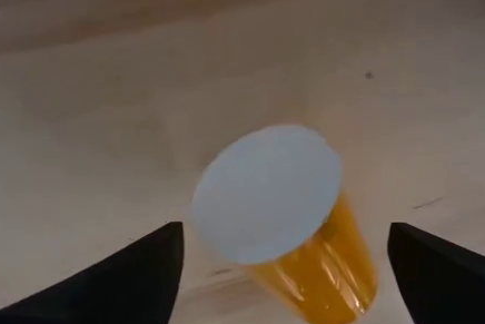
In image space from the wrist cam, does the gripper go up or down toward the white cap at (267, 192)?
up
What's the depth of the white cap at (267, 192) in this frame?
about 4 in
